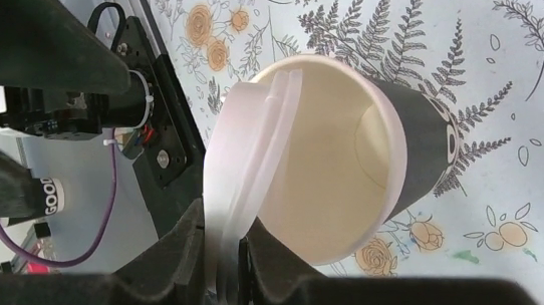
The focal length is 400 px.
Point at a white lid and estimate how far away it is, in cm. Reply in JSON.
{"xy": [250, 136], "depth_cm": 11.0}
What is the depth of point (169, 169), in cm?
42.7
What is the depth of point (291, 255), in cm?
9.0
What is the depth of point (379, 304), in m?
0.032
